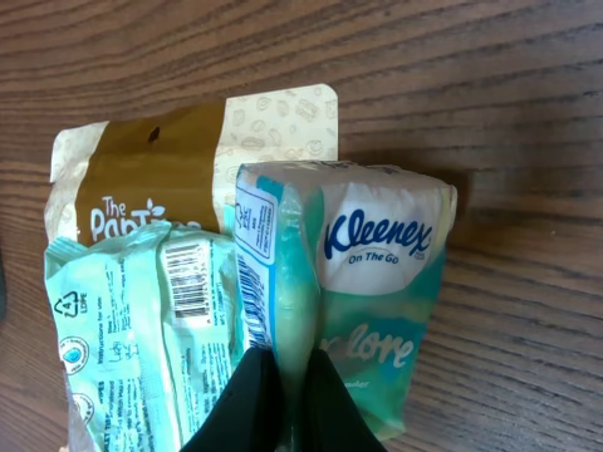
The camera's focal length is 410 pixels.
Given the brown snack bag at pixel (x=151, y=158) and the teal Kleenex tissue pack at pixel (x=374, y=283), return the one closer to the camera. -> I'd say the teal Kleenex tissue pack.
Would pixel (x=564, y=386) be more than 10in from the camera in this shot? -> nope
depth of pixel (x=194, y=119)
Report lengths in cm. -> 15.6cm or so.
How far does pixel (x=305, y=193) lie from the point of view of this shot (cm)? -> Estimated at 7.2cm.
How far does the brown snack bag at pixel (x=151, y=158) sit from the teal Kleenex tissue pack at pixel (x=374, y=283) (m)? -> 0.108m or so.
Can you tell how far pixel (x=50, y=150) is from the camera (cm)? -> The camera is 21.4cm from pixel (x=50, y=150).
